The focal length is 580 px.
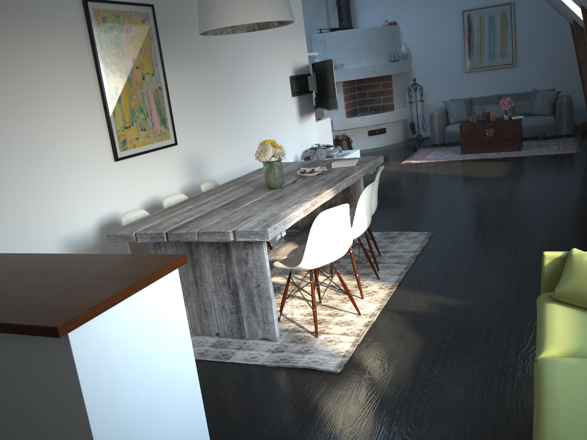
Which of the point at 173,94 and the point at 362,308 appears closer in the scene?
the point at 362,308

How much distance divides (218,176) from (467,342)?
128 inches

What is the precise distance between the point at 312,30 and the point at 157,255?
1089 cm

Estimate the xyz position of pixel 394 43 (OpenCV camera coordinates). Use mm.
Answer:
(2035, -3553, 11761)

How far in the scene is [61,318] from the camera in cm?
189

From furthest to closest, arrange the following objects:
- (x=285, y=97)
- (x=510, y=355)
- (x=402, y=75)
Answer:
(x=402, y=75) → (x=285, y=97) → (x=510, y=355)

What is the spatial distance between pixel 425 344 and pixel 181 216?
1743 millimetres

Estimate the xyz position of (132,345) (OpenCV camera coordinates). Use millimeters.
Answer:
(-596, 463, 2161)

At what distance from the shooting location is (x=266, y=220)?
3.44 m

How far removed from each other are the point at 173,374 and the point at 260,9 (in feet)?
8.34

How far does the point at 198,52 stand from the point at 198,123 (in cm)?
67

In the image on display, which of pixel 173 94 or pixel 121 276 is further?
pixel 173 94

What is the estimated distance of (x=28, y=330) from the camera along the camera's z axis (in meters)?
1.88

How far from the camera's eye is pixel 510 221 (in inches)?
217

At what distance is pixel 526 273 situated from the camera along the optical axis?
165 inches

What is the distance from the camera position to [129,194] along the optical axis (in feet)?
15.2

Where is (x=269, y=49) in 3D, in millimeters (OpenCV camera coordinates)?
(-284, -2005, 6900)

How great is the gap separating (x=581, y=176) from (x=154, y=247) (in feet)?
17.6

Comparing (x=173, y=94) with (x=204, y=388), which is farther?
(x=173, y=94)

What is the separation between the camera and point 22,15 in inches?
147

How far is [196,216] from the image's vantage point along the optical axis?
12.5 ft

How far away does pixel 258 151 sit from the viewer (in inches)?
168

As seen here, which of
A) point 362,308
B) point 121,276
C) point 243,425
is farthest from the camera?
point 362,308
